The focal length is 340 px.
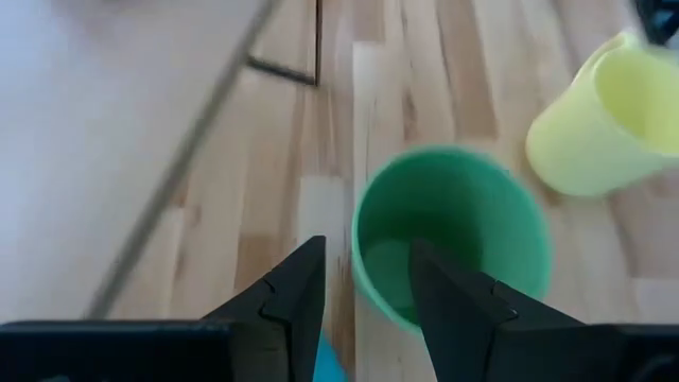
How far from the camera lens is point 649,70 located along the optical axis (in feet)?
0.784

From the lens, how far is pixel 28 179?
116 millimetres

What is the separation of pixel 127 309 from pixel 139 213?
16.1 cm

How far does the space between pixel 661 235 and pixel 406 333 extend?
23.4cm

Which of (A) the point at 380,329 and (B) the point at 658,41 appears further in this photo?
(B) the point at 658,41

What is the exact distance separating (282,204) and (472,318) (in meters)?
0.216

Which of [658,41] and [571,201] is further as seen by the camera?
[658,41]

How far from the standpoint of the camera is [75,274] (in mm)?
107

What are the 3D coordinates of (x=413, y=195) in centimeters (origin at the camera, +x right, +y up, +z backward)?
(4.1, -0.1, -19.9)

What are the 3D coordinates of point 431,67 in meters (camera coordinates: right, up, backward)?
(0.086, 0.122, -0.330)

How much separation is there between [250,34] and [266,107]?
0.155 metres

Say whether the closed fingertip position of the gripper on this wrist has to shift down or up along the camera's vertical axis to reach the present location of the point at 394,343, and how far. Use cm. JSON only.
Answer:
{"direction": "down", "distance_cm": 8.4}

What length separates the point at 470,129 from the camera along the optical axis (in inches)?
12.10

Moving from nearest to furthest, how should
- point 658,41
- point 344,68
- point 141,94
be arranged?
point 141,94, point 344,68, point 658,41

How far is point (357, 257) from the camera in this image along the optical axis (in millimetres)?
140

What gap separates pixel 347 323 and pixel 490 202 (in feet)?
0.434

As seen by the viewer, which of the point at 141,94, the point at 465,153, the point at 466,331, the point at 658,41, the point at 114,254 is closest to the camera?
the point at 466,331

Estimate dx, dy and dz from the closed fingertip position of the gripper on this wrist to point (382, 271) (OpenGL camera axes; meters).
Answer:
(0.019, -0.037, -0.143)

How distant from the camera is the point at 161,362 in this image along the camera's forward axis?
0.036 metres

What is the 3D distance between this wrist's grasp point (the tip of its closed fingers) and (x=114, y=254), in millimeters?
84

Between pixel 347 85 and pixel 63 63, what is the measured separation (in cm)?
22.0

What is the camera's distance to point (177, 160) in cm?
12.5

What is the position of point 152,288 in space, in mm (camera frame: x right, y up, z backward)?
(-134, -66, -241)

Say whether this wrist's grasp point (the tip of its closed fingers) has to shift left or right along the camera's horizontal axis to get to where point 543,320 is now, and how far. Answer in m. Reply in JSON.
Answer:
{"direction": "right", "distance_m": 0.025}

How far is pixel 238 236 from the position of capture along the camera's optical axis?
25.9 cm

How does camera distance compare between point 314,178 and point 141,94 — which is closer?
point 141,94

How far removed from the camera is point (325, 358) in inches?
8.70
